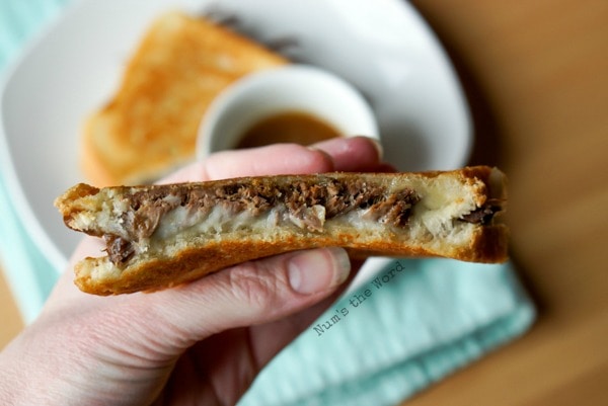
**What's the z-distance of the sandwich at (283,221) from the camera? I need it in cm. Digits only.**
30.7

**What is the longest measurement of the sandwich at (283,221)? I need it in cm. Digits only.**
12.5

